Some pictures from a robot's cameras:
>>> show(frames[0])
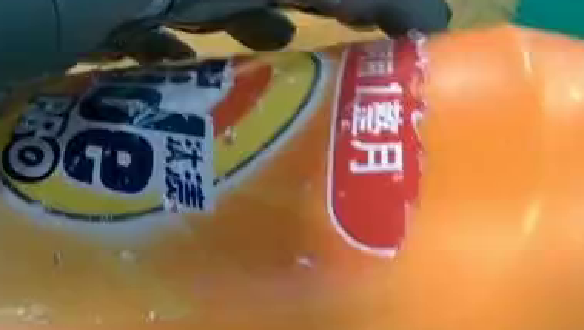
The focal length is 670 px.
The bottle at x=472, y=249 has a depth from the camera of 14 centimeters.
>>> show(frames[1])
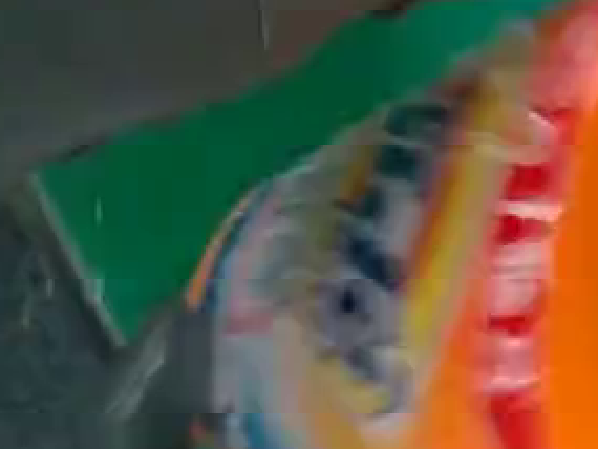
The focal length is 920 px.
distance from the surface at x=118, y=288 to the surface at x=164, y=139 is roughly 4 centimeters
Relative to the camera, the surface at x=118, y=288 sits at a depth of 28 centimeters.
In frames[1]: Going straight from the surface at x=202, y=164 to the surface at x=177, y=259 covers 3 centimeters.
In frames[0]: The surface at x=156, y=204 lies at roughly 15 centimeters from the camera.
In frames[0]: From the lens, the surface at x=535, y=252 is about 14 centimeters away.
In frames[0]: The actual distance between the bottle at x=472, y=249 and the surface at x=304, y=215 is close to 4 centimeters.
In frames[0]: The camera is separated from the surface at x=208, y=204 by 15 centimeters.
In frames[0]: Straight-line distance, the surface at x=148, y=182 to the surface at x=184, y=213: 1 centimeter.
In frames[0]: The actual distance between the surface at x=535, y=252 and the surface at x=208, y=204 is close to 7 centimeters.
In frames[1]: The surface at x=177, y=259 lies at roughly 28 centimeters from the camera.
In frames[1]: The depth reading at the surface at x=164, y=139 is 27 centimeters.
